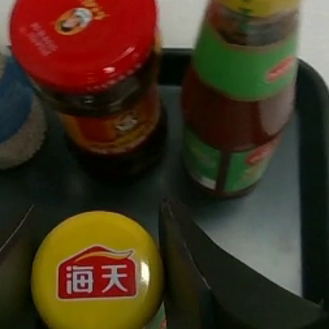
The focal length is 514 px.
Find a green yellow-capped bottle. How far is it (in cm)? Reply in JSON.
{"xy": [95, 287], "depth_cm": 11.5}
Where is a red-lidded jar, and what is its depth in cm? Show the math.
Location: (87, 60)
Edge pixels: (24, 69), (159, 62)
Size in the image = sqrt((159 - 24)^2 + (69 - 62)^2) = 135 px
Actual size ≈ 6.0 cm
Distance = focal length * actual size / size in the image = 514 * 6.0 / 135 = 22.8 cm
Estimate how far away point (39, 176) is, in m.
0.341
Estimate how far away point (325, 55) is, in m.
0.348
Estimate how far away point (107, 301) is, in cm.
11.3
